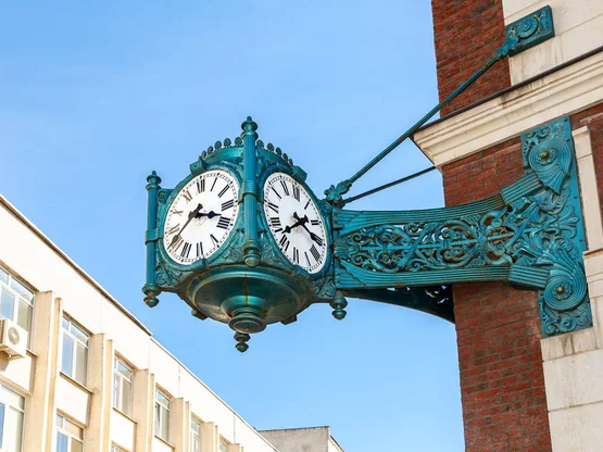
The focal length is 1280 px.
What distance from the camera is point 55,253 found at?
30671 mm

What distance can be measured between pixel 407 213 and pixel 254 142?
128cm

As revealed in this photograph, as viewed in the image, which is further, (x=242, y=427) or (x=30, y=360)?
(x=242, y=427)

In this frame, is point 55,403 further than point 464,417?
Yes

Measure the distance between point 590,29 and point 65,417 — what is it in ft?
75.6

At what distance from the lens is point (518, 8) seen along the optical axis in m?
10.4

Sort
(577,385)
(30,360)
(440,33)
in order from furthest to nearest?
1. (30,360)
2. (440,33)
3. (577,385)

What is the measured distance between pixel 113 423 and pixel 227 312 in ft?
81.8

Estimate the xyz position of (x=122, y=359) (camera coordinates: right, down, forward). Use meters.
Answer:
(-4.87, 3.61, 34.69)

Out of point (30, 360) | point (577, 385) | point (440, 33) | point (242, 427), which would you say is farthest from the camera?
point (242, 427)

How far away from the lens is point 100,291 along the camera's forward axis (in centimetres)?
3300

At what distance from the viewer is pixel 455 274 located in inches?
367

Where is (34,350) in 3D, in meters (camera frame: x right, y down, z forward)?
(-6.18, 2.88, 29.54)

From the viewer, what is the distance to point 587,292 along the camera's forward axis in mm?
8949

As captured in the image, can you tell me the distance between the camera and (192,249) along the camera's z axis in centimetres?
911

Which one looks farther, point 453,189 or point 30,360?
point 30,360

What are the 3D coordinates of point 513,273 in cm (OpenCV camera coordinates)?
(152, 34, 920)

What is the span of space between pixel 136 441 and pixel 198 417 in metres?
5.35

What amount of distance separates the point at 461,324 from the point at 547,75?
200 cm

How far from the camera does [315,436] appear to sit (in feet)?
170

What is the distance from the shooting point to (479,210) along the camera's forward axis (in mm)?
9562

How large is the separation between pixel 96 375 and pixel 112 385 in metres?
1.36

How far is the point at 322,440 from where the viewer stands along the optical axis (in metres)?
51.5
